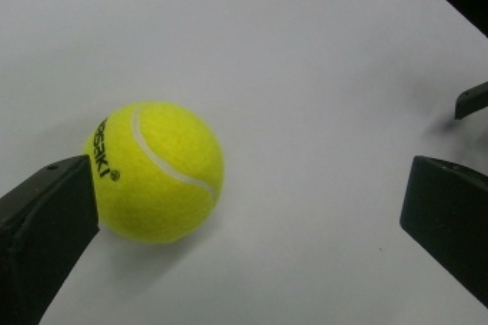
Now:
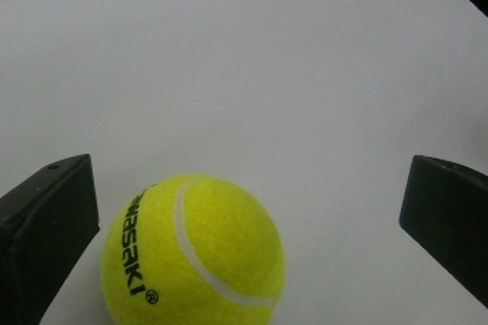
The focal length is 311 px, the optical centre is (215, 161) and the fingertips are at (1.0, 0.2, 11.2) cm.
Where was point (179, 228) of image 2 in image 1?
[135, 132]
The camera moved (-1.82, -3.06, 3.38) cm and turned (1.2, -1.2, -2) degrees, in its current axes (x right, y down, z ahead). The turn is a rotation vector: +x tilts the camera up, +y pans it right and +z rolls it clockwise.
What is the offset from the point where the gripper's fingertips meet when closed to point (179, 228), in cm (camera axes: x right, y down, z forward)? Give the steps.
Match in image 1: (135, 132)
Lens distortion: small
With the camera's turn undone = (135, 132) rotated by (-1.2, 1.2, 2) degrees = (143, 136)
Shift in y = 136 - 228 = -92 px
Pixels from centre = 136 - 161 = -25 px
Depth = (focal length * move down - pixels from centre * move ahead) / shift = (311 * (-3.06) - (-25) * 3.38) / (-92) = (-951.66 - (-84.5)) / (-92) = -867.16 / (-92) = 9.4 cm
Right of the camera = (x - centre x) * depth / focal length = (179 - 215) * 9.4 / 311 = -1.1 cm
Down from the camera = (y - centre y) * depth / focal length = (228 - 161) * 9.4 / 311 = 2.0 cm
Offset = (right, down, depth) - fingertips = (-1.1, 2.0, 9.4) - (1.0, 0.2, 11.2) = (-2.1, 1.8, -1.8) cm
Between the fingers? maybe
